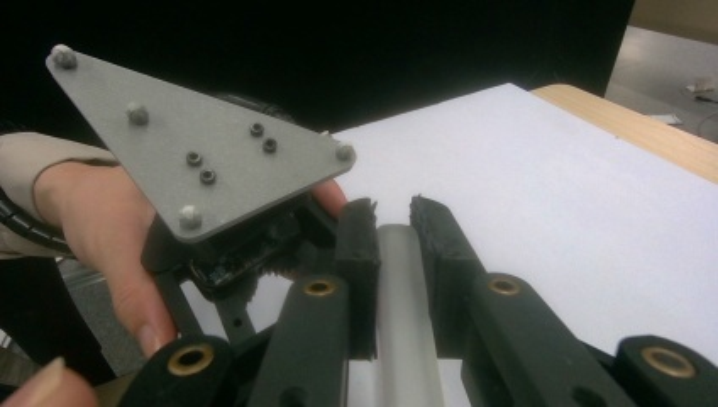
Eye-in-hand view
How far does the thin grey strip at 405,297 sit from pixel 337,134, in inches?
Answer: roughly 17.5 inches
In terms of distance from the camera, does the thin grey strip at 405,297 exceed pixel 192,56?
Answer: No
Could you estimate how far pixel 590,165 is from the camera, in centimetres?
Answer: I'd say 37.9 centimetres.
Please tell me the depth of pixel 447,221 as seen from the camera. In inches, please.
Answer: About 3.6 inches from the camera.
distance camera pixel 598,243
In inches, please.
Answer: I'd estimate 11.8 inches.
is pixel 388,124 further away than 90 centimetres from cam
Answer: No
